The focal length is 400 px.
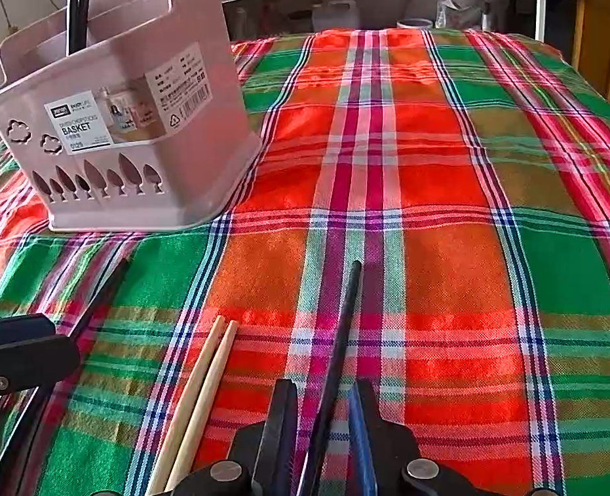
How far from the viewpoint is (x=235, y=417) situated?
0.128 m

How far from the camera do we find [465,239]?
167mm

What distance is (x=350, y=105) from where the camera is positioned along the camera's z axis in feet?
0.940

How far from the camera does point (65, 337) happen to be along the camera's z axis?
0.138 meters

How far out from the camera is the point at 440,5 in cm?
108.9

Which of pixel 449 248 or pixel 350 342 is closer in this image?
pixel 350 342

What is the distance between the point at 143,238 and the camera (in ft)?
0.703

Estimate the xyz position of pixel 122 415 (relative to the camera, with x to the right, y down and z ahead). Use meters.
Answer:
(-0.071, 0.063, 0.135)

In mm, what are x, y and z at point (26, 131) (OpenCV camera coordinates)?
(-163, -73, 190)

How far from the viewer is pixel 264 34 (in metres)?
1.307

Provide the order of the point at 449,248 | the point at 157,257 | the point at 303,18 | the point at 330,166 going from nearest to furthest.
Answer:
1. the point at 449,248
2. the point at 157,257
3. the point at 330,166
4. the point at 303,18

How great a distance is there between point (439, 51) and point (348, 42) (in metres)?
0.106

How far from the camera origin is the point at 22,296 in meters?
0.200

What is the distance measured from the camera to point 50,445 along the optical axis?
0.421ft

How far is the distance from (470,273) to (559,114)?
0.189 m

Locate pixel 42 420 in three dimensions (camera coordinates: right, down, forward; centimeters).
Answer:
(-11.7, 7.2, 13.8)

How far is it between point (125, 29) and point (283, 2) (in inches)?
50.57

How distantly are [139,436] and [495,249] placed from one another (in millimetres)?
162

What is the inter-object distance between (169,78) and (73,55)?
49 mm

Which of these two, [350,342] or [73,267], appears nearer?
[350,342]

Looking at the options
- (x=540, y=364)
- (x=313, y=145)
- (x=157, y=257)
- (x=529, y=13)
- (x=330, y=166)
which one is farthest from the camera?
(x=529, y=13)

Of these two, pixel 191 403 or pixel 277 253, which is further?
pixel 277 253

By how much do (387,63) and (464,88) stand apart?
96 mm
